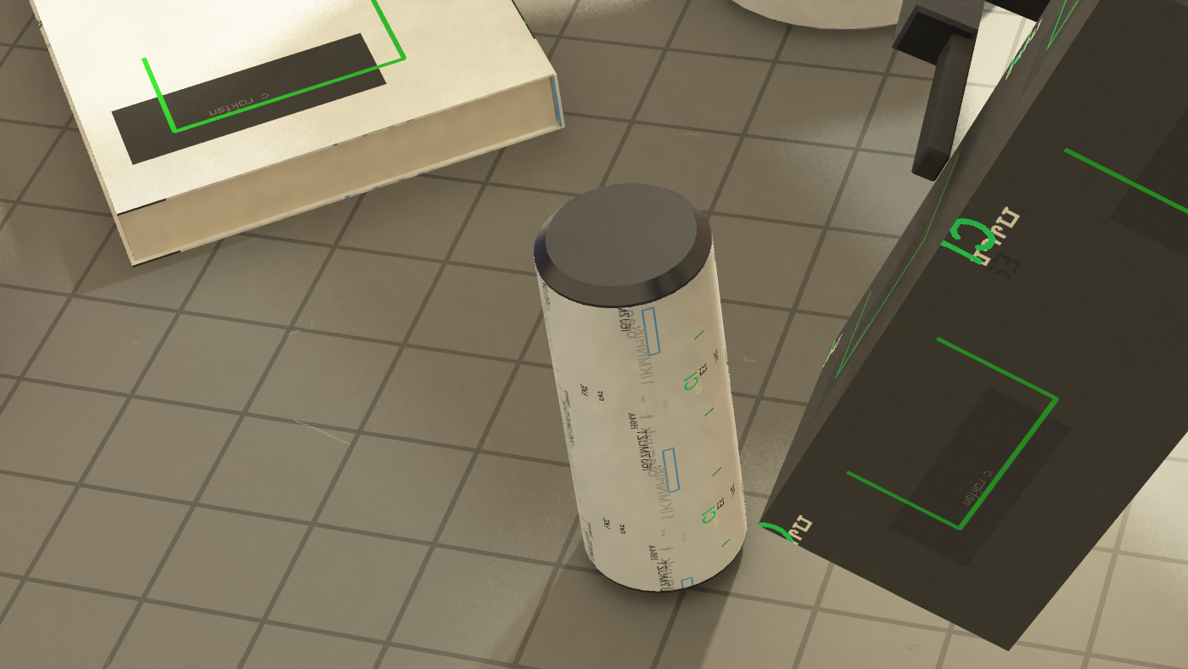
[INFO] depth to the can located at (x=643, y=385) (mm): 937
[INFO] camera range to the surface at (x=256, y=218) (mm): 1157
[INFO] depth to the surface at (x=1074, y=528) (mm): 756
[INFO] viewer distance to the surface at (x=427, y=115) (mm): 1151
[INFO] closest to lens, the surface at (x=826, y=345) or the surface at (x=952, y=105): surface at (x=952, y=105)
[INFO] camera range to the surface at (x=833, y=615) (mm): 991
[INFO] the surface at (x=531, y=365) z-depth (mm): 1088
